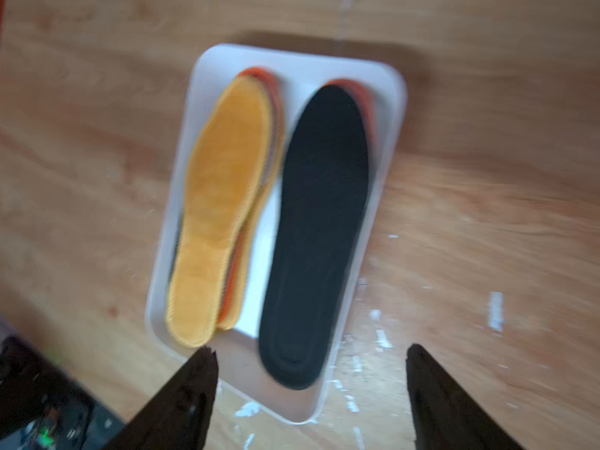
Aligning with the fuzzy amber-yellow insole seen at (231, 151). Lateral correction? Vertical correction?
Left by 7.4 cm; up by 2.6 cm
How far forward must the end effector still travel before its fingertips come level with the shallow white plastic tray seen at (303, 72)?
19.3 cm
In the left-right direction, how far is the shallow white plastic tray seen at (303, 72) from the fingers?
Left by 0.7 cm
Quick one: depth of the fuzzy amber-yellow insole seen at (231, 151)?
23.9 cm
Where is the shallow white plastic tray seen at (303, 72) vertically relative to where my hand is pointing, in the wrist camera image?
Up by 8.7 cm
